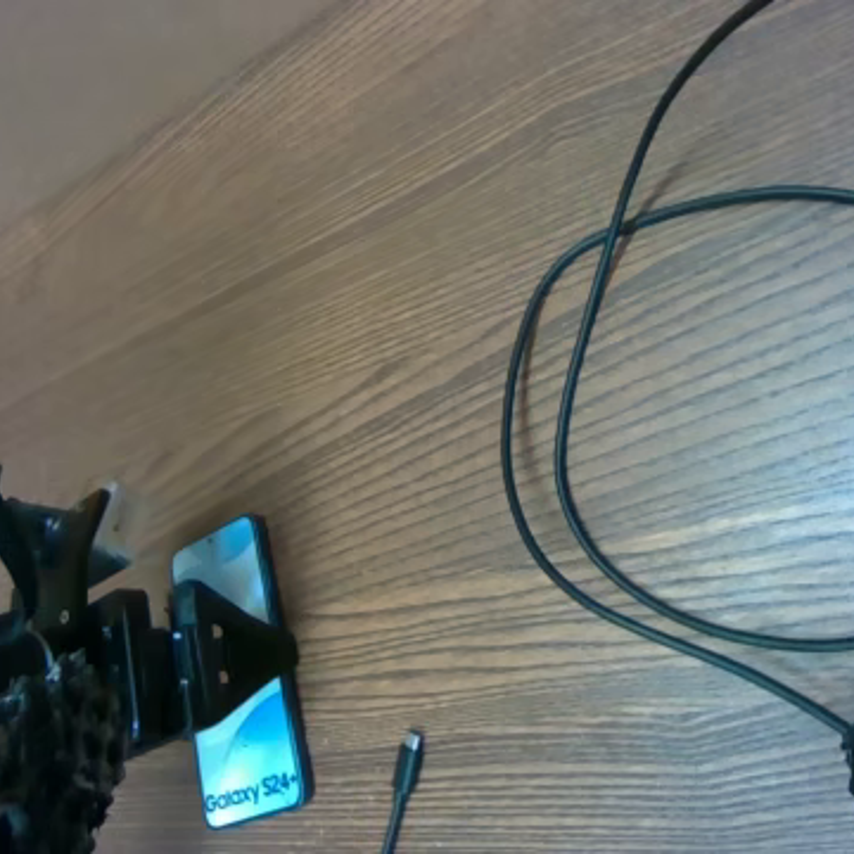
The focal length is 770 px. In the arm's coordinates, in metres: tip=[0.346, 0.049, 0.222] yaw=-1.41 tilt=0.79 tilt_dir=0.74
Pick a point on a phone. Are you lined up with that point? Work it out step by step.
Phone: at (250, 748)
Going straight down, the gripper lands at: (790, 627)
Offset right in the picture ~ -0.273 m
Offset up in the picture ~ -0.070 m
Picture right, in the arm's axes = (cos(yaw), sin(yaw)) = (cos(-1.41), sin(-1.41)) = (0.160, -0.987)
Picture up, in the arm's axes = (-sin(yaw), cos(yaw)) = (0.987, 0.160)
Move = offset right * picture right + offset up * picture up = -0.273 * (0.160, -0.987) + (-0.070) * (0.987, 0.160) = (-0.113, 0.258) m
Target = tip + move = (0.346, 0.049) + (-0.113, 0.258) = (0.233, 0.307) m
Distance to move = sqrt((-0.113)**2 + 0.258**2) = 0.282 m
Lined up (within 0.02 m)? 0.282 >= 0.02, so no
